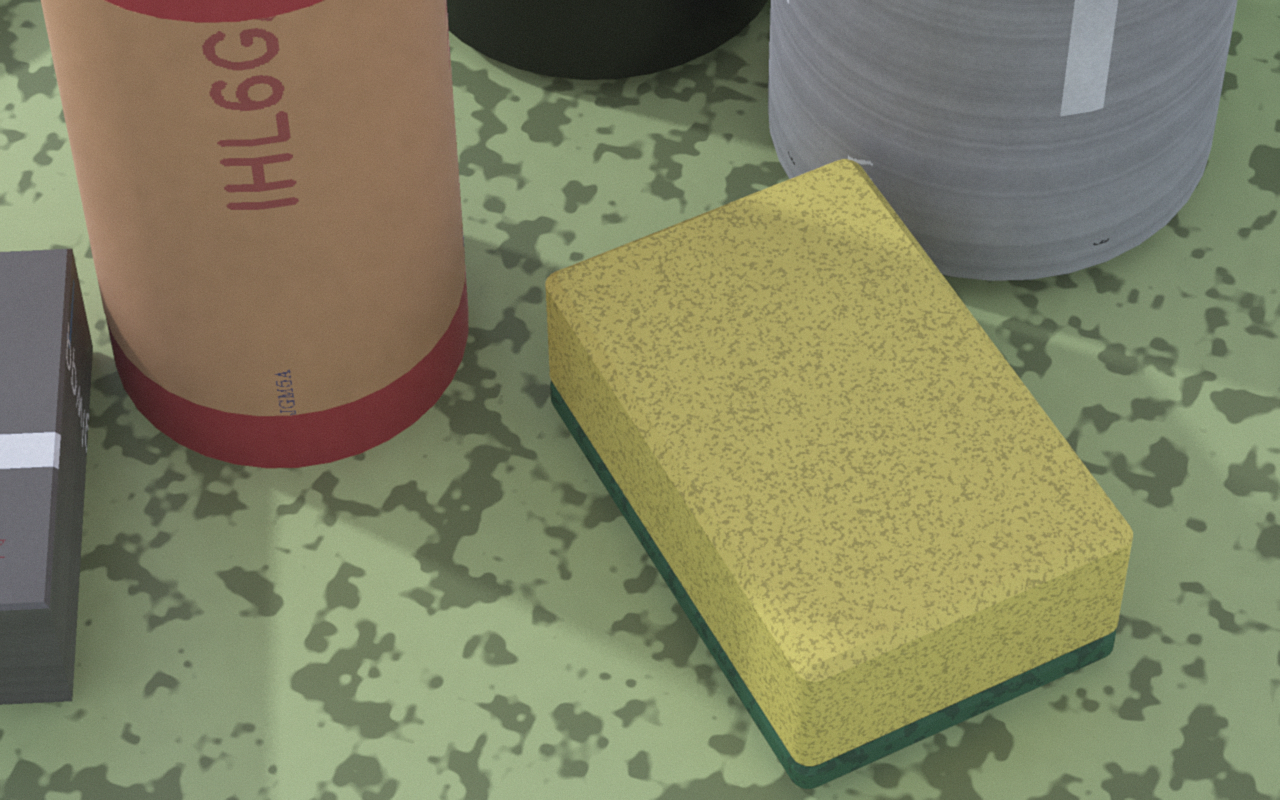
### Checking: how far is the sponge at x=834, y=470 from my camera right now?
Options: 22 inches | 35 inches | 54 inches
22 inches

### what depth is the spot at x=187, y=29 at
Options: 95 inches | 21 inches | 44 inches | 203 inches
21 inches

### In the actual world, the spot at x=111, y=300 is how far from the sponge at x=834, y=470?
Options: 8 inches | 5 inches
5 inches

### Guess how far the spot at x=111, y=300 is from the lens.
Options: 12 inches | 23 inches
23 inches

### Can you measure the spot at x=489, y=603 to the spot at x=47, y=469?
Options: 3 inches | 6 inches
3 inches

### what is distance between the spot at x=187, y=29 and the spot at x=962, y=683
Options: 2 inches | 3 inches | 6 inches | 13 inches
6 inches

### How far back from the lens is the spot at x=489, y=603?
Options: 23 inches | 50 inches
23 inches

